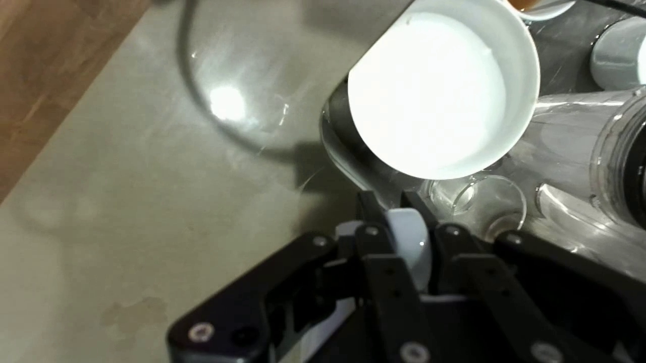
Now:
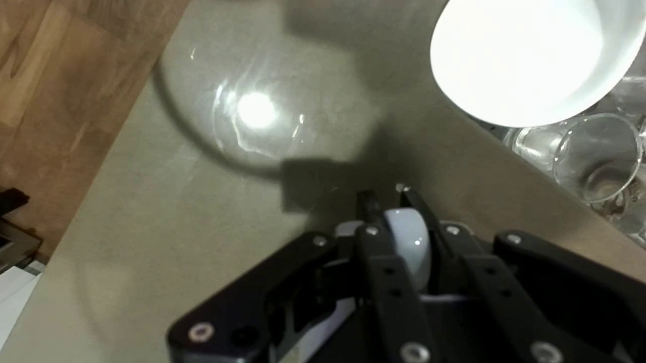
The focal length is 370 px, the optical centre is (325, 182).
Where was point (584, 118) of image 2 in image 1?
[486, 176]
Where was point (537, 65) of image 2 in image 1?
[447, 127]
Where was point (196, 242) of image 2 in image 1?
[104, 256]
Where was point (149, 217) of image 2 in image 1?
[62, 230]
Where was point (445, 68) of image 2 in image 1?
[368, 119]
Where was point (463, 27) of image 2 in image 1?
[388, 85]
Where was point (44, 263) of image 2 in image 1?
out of view
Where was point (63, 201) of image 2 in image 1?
[9, 172]
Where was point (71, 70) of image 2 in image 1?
[34, 40]
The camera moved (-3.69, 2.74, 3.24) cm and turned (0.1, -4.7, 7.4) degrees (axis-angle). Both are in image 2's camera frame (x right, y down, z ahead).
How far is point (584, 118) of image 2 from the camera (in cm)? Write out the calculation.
Same point in image 1: (486, 176)
Lens distortion: small
Corrected for the turn = (486, 176) rotated by (-0.1, 4.7, -7.4) degrees = (521, 153)
Disparity in x = 521 − 584 = -63 px
Pixels from centre = 521 − 325 = 196 px
Depth = (focal length × move right − pixels from centre × move ahead) ÷ disparity = (370 × (-3.69) − 196 × 3.24) ÷ (-63) = (-1365.3 − 635.04) ÷ (-63) = -2000.34 ÷ (-63) = 31.8 cm
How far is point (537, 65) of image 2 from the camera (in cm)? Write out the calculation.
Same point in image 1: (447, 127)
Lens distortion: small
Corrected for the turn = (447, 127) rotated by (-0.1, 4.7, -7.4) degrees = (473, 108)
Disparity in x = 473 − 537 = -64 px
Pixels from centre = 473 − 325 = 148 px
Depth = (focal length × move right − pixels from centre × move ahead) ÷ disparity = (370 × (-3.69) − 148 × 3.24) ÷ (-64) = (-1365.3 − 479.52) ÷ (-64) = -1844.82 ÷ (-64) = 28.8 cm
